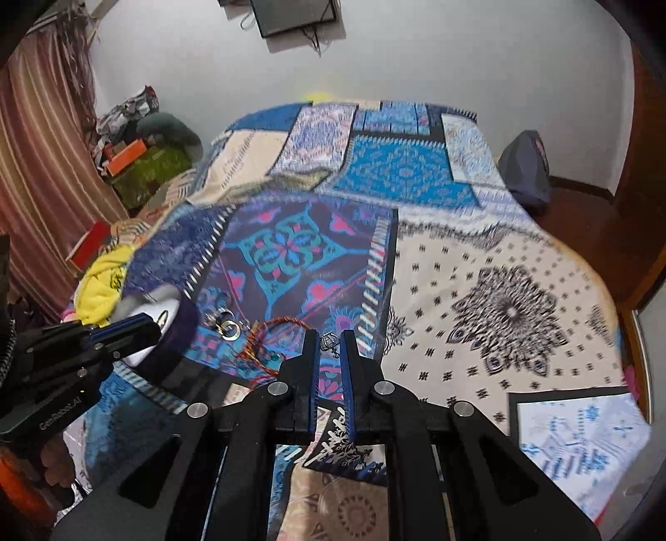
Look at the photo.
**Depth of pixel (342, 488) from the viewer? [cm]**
Roughly 11 cm.

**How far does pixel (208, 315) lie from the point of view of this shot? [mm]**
Roughly 243 mm.

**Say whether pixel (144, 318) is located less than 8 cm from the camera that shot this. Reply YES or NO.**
NO.

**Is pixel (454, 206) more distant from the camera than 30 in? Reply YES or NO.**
NO.

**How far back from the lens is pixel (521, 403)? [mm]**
Roughly 101 mm.

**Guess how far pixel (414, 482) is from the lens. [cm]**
Roughly 4 cm.

